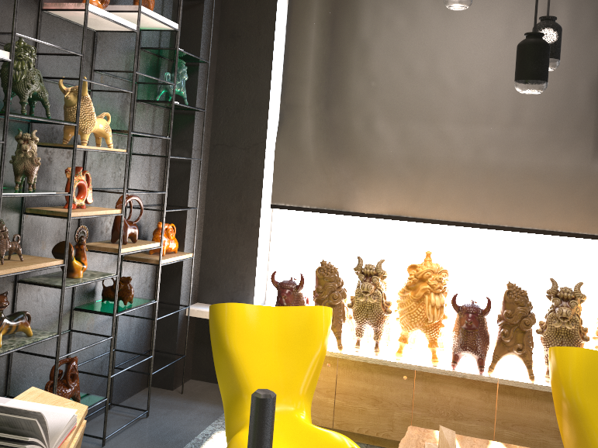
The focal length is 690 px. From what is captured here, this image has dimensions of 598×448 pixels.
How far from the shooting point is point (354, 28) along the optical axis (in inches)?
183

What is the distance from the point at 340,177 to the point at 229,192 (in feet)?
2.72

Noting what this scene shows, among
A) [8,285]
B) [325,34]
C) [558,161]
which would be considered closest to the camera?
[8,285]

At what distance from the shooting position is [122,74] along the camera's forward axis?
161 inches

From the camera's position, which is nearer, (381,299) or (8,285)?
(8,285)

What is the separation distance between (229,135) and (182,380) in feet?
5.71

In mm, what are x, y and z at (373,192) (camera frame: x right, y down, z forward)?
(505, -216, 4679)

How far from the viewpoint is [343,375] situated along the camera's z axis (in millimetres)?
4195

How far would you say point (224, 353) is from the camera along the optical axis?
349 cm

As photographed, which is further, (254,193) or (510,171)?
(254,193)

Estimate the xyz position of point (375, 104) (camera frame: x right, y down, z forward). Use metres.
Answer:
(0.53, -0.82, 4.65)

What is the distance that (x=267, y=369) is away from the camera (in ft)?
11.6

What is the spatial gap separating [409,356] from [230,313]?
50.1 inches

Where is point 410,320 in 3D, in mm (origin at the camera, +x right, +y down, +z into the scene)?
(635, 545, 4008)

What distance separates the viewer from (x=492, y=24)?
4.43m

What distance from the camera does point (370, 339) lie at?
176 inches

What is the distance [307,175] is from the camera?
4.81 m

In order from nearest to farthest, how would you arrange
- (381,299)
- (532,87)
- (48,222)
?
(48,222)
(381,299)
(532,87)

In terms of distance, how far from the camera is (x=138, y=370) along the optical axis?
4.72m

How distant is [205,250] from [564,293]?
2.47 metres

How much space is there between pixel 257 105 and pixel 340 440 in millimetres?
2572

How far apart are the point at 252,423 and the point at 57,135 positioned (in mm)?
3295

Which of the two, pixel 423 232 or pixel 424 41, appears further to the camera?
pixel 423 232
